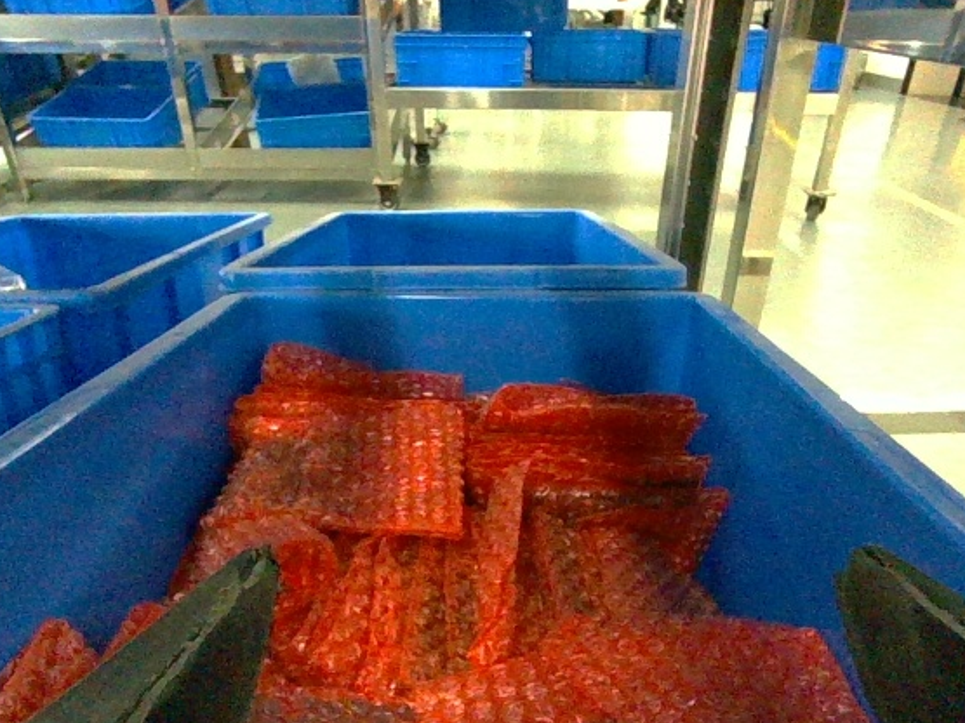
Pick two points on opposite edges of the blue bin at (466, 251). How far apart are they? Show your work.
Actual span ~ 35.6 cm
Endpoints: (258, 251), (658, 251)
Span in pixels = 658 - 258 = 400 px
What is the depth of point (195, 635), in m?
0.078
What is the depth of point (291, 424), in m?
0.441
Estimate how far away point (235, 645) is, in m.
0.086
